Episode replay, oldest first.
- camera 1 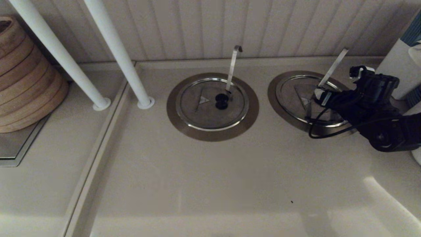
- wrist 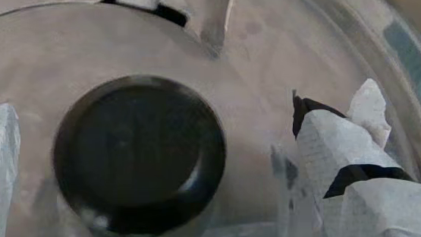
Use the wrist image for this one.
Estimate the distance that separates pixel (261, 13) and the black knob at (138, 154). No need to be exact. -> 71 mm
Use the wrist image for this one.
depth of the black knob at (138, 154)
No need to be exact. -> 117 mm
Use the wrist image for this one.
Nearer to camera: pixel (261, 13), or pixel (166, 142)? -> pixel (166, 142)
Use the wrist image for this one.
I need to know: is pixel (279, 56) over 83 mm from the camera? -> yes
